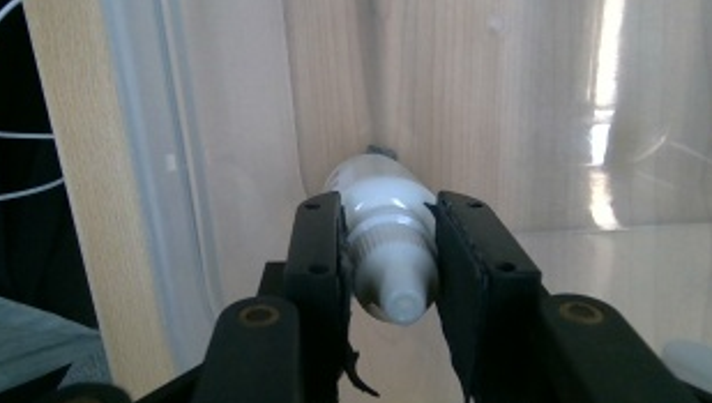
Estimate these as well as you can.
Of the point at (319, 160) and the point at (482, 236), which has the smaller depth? point at (482, 236)
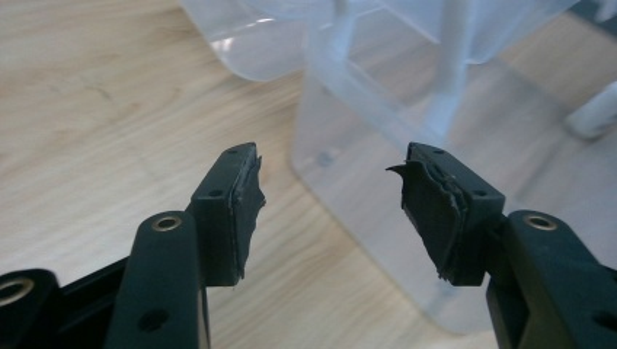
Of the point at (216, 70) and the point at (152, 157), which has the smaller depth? point at (152, 157)
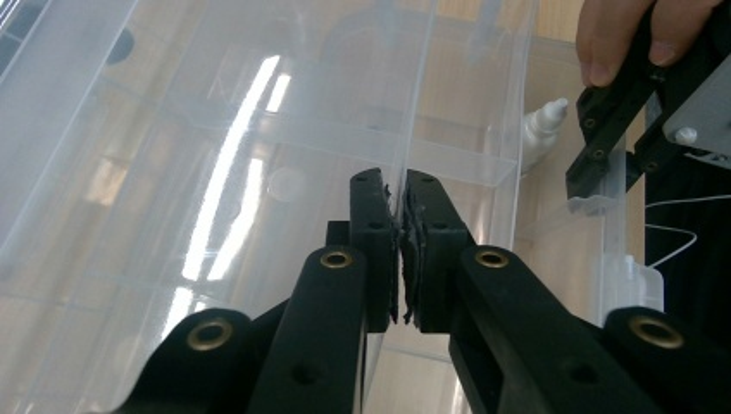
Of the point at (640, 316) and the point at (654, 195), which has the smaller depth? point at (640, 316)
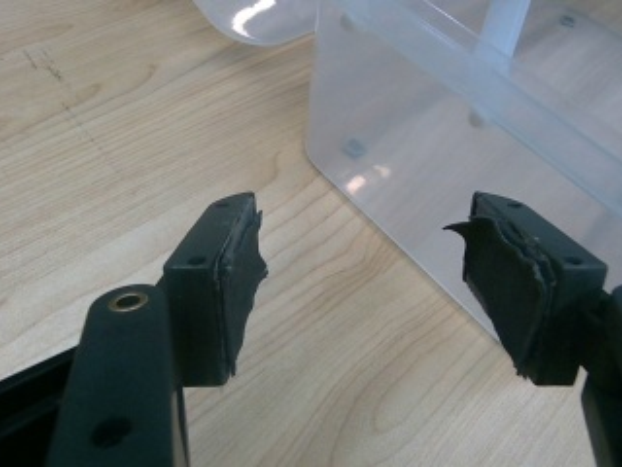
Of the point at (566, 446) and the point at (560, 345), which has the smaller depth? point at (560, 345)
